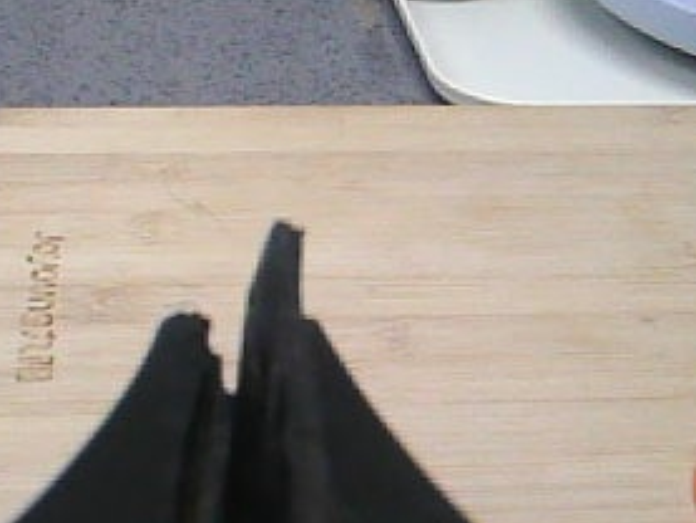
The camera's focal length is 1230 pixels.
Input: how far away is pixel [204, 214] from the camera in this shot
A rough figure will do. Spell it out.
Output: Forty centimetres.
Input: How far is pixel [674, 458] away from pixel [48, 468]? A rough figure will do. Spell it out.
Output: Sixteen centimetres.
Input: For this image, is pixel [312, 26] less than 30 centimetres away from the camera?
Output: No.
Input: is pixel [48, 468] behind pixel [616, 313] depth-wise
Output: No.
Input: What distance is pixel [8, 370] from the camera at? A rough figure will do. Spell it out.
Output: Thirty-three centimetres.
Input: Determine the distance from pixel [204, 214] to pixel [312, 26]. A rough figure will do. Spell it out.
Output: Nineteen centimetres.
